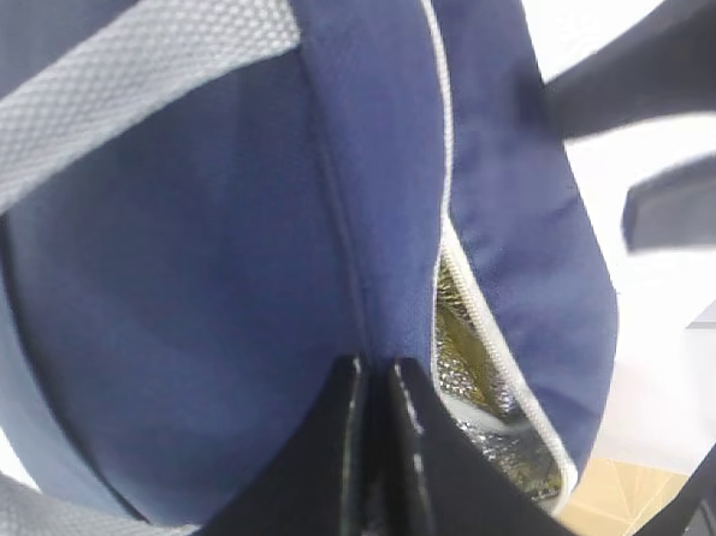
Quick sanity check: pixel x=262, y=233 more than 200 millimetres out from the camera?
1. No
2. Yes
1
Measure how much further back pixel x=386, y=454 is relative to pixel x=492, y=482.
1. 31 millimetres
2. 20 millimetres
1
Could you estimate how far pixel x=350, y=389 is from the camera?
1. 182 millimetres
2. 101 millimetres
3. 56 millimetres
2
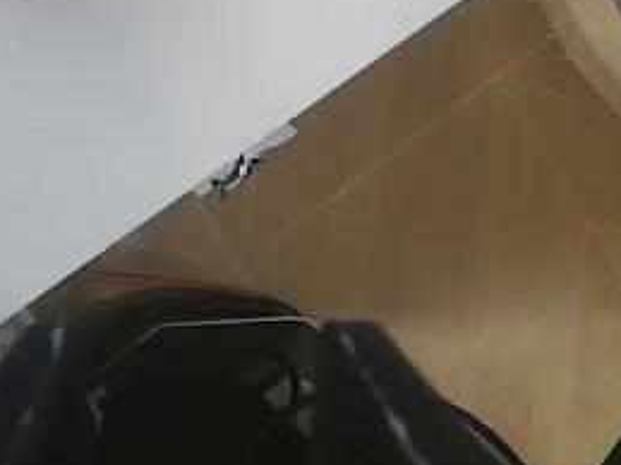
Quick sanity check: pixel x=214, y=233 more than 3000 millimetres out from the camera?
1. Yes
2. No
2
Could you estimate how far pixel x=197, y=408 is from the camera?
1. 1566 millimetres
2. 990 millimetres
2
